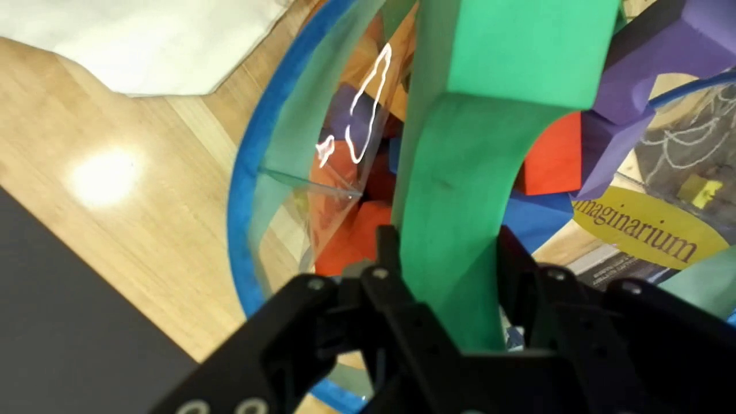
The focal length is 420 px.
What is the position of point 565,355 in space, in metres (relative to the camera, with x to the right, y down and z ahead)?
(0.041, 0.031, 0.089)

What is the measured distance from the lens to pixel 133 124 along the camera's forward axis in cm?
40.0

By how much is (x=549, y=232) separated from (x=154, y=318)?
0.428 metres

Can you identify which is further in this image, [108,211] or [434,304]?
[108,211]

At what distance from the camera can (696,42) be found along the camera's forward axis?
20.0cm

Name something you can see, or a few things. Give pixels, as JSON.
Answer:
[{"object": "toy bag", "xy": [237, 230]}]

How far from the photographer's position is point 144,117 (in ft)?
1.310

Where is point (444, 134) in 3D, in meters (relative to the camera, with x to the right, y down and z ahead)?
(0.024, -0.023, 0.135)

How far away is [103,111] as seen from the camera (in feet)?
1.281

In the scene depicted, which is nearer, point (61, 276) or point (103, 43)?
point (103, 43)

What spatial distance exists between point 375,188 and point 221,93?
19.8 centimetres

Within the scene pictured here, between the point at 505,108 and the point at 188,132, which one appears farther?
the point at 188,132

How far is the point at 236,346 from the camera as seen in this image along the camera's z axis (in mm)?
92

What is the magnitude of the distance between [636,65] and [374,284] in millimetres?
203

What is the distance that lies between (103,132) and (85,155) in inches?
1.18

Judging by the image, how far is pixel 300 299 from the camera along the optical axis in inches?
4.32

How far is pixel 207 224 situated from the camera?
1.486ft

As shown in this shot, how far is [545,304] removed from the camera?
0.367ft
